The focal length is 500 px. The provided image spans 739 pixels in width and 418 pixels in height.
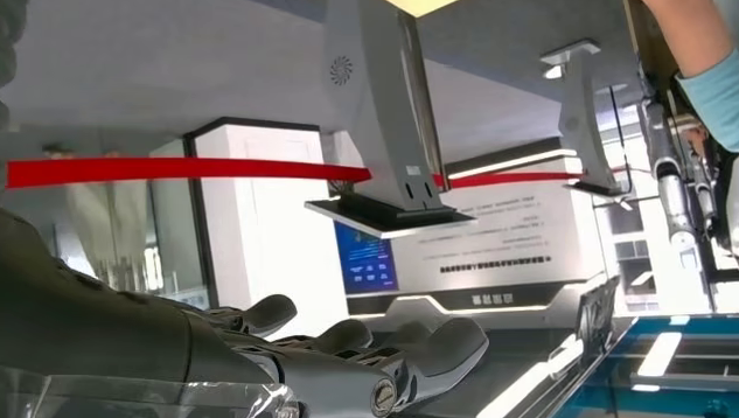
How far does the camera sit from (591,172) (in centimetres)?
337.4

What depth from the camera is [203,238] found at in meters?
3.808

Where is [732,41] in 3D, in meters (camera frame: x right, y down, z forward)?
(0.515, -0.238, 0.728)

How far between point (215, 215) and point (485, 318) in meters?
5.905

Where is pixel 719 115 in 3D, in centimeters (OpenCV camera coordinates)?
(52.1, -14.0, 76.4)

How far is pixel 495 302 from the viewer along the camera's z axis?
27.346ft

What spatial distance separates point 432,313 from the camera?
354.24 inches

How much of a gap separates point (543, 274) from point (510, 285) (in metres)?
0.556

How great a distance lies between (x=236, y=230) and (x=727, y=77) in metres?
3.229

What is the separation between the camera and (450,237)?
28.632 feet

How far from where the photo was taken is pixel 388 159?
147.0cm

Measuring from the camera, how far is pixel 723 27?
0.708m

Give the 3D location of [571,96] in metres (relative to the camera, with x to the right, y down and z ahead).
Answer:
(1.367, -0.766, 3.459)

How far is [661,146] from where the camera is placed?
2023 millimetres

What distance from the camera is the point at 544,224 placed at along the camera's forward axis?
7.872 meters
